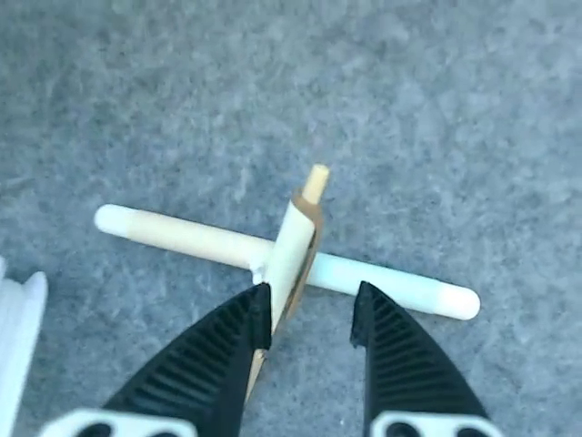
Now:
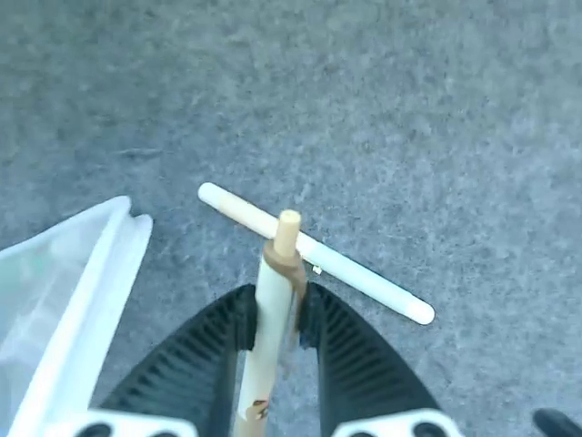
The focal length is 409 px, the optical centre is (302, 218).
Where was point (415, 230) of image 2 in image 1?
[420, 195]
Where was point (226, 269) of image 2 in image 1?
[175, 314]
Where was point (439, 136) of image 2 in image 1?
[423, 40]
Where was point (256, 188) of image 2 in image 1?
[178, 194]
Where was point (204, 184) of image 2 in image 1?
[100, 209]
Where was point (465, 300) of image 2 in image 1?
[517, 274]
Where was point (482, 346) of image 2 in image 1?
[555, 330]
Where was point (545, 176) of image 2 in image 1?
out of view
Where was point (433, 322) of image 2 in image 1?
[479, 314]
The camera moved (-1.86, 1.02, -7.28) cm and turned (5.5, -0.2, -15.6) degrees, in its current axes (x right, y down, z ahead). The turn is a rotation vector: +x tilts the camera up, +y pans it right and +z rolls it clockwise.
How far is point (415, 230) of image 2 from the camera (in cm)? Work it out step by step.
Match in image 1: (420, 195)
Lens distortion: small
Corrected for the turn = (420, 195) rotated by (-5.5, 0.2, 15.6) degrees = (418, 267)
Shift in y = 267 - 230 = 37 px
Pixels from centre = 267 - 218 = 49 px
Depth = (focal length * move down - pixels from centre * move ahead) / shift = (409 * 1.02 - 49 * (-7.28)) / 37 = (417.18 - (-356.72)) / 37 = 773.9 / 37 = 20.9 cm
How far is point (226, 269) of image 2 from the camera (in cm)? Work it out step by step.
Match in image 1: (175, 314)
Lens distortion: small
Corrected for the turn = (175, 314) rotated by (-5.5, 0.2, 15.6) degrees = (147, 317)
Shift in x = 147 - 226 = -79 px
Pixels from centre = 147 - 302 = -155 px
Depth = (focal length * move right - pixels from centre * move ahead) / shift = (409 * (-1.86) - (-155) * (-7.28)) / (-79) = (-760.74 - 1128.4) / (-79) = -1889.14 / (-79) = 23.9 cm
